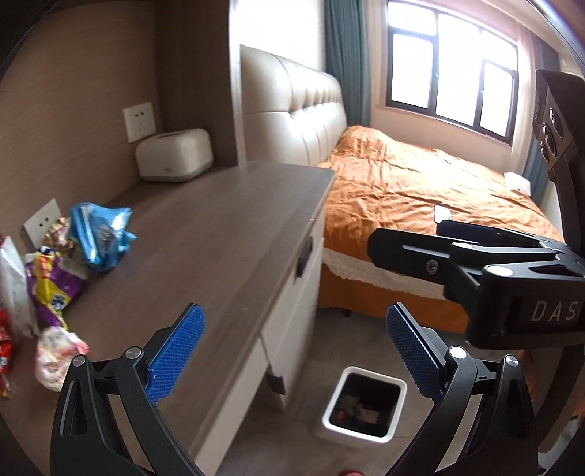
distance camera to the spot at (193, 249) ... 9.4 inches
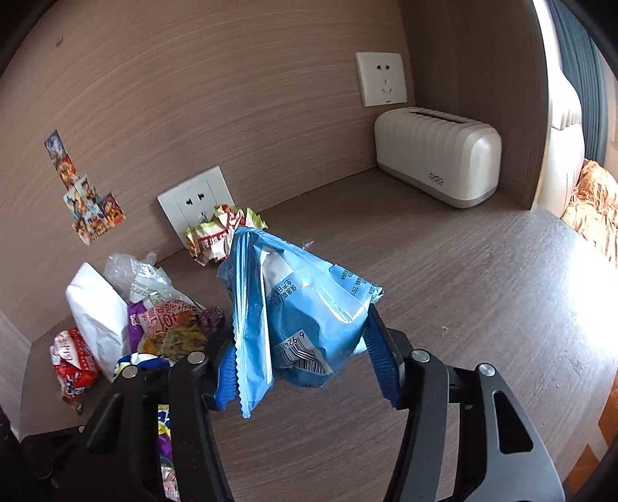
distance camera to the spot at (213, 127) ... 9.0 inches
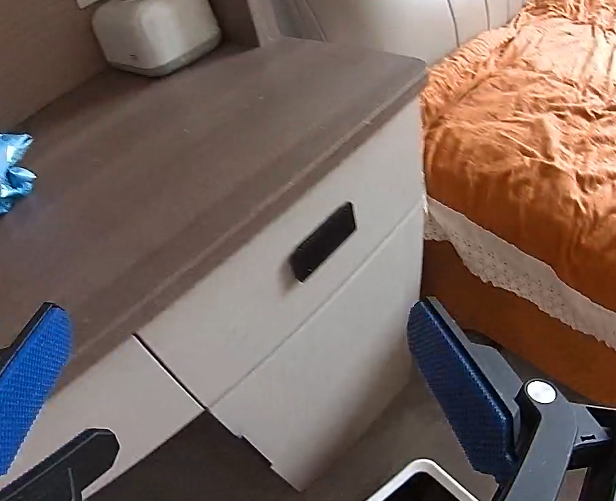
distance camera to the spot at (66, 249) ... 10.0 inches
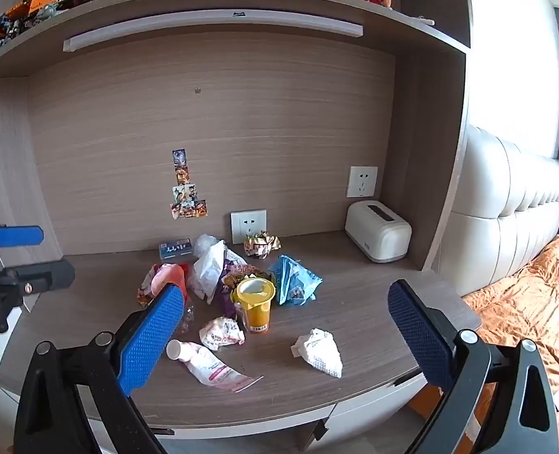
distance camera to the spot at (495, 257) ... 25.8 inches
